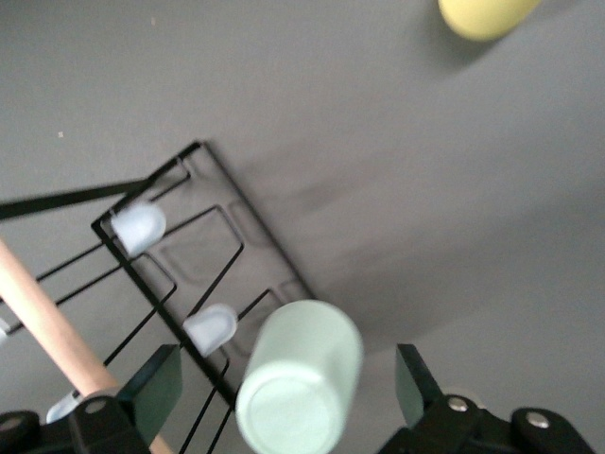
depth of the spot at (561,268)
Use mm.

~321 millimeters.

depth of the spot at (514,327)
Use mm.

~334 millimeters.

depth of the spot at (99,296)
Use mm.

~353 millimeters.

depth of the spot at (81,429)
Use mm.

~97 millimeters.

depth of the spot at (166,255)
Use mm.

~340 millimeters.

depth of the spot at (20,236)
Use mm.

~346 millimeters.

